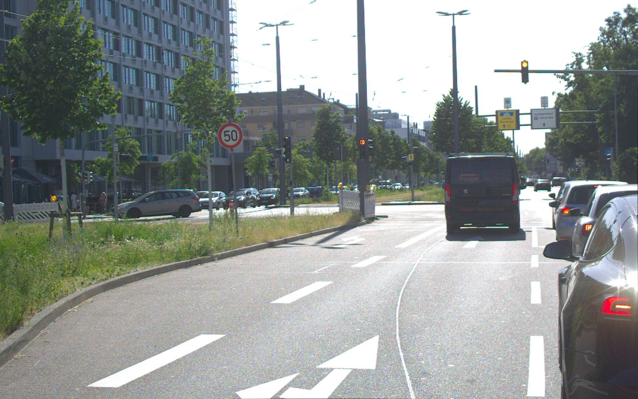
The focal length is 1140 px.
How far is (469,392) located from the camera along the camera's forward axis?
8.29 metres

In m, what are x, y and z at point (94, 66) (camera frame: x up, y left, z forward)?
(2.62, 4.54, 23.30)

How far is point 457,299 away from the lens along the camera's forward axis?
14.6 m

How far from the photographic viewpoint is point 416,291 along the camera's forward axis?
15708 mm

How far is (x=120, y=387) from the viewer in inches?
335

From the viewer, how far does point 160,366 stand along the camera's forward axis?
951 centimetres

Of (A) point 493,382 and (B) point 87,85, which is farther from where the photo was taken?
(B) point 87,85

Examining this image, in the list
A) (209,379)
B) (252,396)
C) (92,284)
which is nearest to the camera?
(252,396)

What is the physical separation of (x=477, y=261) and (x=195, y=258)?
5203 millimetres

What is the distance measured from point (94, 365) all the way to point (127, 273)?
27.6ft

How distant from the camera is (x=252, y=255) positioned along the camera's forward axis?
23381 millimetres

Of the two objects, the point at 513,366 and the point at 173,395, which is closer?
the point at 173,395

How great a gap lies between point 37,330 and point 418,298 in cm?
555

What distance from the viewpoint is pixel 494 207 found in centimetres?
3122

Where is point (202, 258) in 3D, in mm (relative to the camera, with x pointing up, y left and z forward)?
(-1146, 2100, 20967)

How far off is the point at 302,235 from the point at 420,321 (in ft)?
56.5

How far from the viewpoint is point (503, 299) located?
14.6 meters

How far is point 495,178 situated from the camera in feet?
102

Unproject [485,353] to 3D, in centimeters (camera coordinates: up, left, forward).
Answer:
(-139, -149, 1006)

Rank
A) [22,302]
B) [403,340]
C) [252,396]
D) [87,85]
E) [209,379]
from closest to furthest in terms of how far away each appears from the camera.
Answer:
[252,396], [209,379], [403,340], [22,302], [87,85]

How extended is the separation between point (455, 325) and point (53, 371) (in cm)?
452

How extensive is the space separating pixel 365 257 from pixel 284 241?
15.7ft

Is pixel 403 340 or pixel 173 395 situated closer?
pixel 173 395
